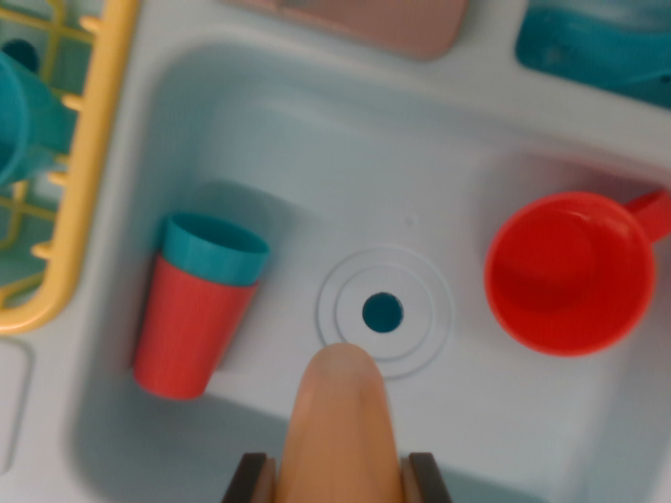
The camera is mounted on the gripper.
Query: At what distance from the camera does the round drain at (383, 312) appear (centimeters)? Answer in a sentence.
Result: The round drain at (383, 312) sits 28 cm from the camera.
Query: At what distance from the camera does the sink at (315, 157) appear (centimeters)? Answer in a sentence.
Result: The sink at (315, 157) sits 27 cm from the camera.
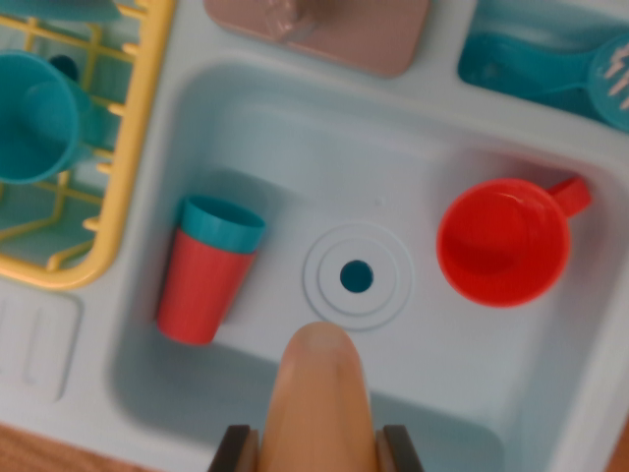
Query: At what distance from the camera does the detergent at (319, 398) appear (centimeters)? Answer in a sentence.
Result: The detergent at (319, 398) sits 14 cm from the camera.
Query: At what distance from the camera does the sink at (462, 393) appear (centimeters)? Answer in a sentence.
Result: The sink at (462, 393) sits 33 cm from the camera.
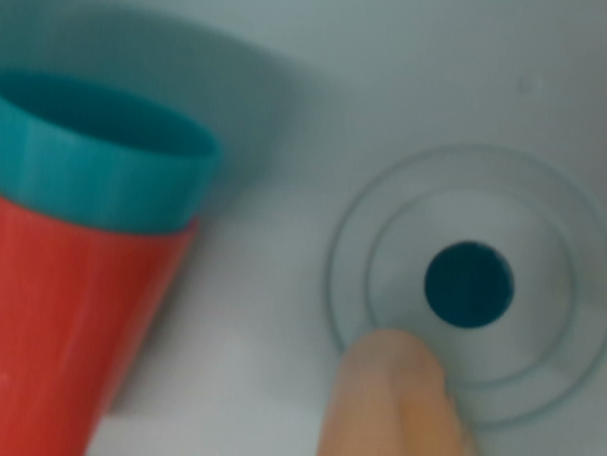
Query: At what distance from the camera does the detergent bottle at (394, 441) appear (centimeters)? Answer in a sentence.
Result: The detergent bottle at (394, 441) sits 14 cm from the camera.
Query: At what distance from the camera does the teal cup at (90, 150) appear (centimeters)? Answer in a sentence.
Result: The teal cup at (90, 150) sits 15 cm from the camera.
